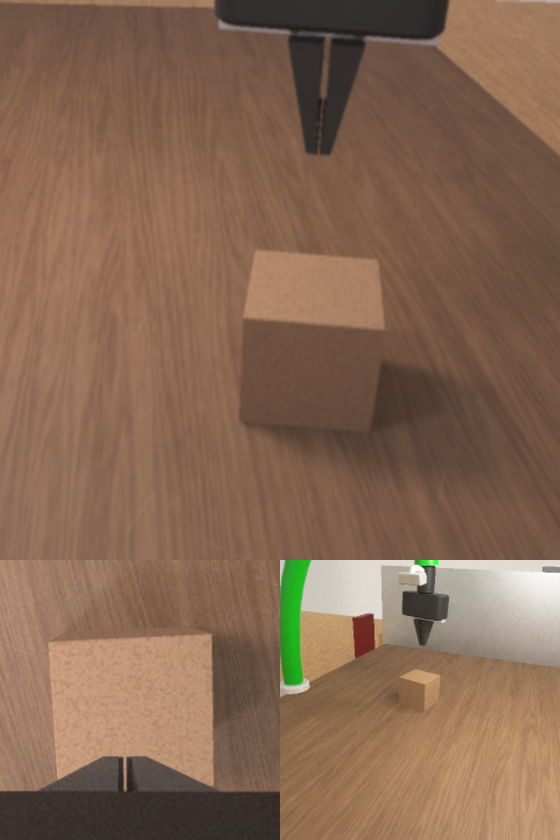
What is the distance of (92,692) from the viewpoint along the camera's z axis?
0.806 feet

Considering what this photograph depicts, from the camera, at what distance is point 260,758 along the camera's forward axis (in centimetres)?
34.7

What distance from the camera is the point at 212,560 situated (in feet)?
1.038

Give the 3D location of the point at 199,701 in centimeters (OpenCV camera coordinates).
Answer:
(3.1, 0.1, 25.0)

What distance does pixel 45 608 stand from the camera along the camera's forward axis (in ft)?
1.038

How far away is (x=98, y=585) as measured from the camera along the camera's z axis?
12.41 inches

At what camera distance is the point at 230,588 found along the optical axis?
0.321 meters

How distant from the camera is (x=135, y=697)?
24.7cm

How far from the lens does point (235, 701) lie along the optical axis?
337 millimetres

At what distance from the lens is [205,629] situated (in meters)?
0.325
